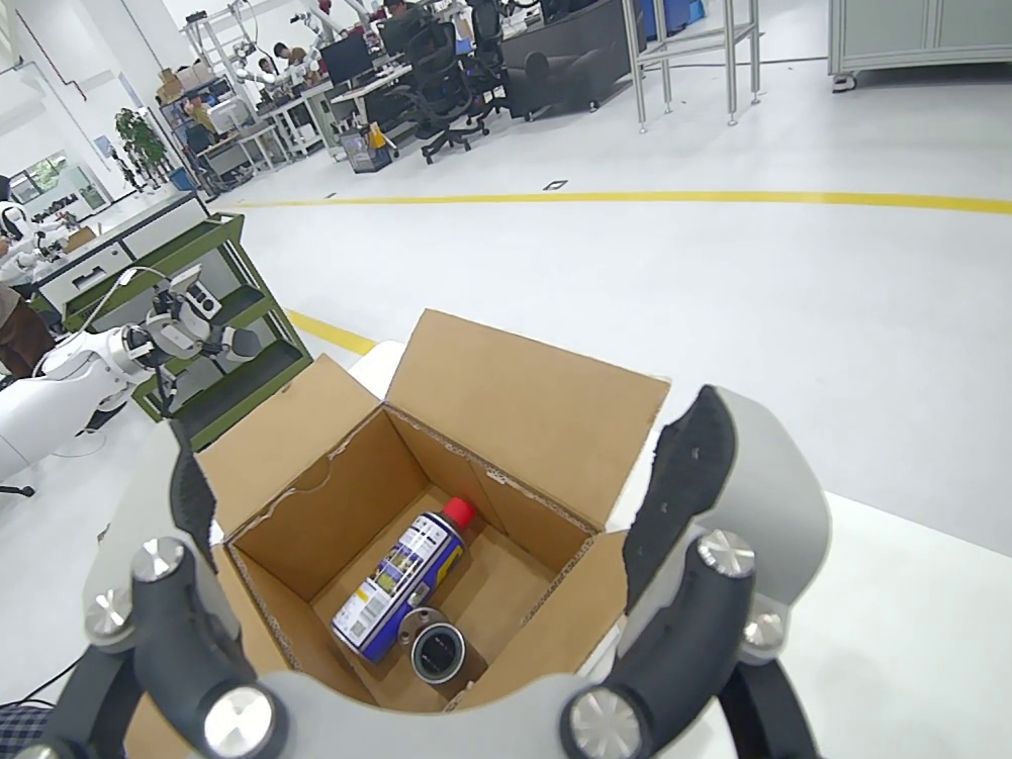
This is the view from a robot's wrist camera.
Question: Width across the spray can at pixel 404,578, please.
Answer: 0.064 metres

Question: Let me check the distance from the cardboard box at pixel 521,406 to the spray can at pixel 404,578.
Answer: 0.220 metres

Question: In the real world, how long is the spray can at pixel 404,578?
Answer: 0.193 metres

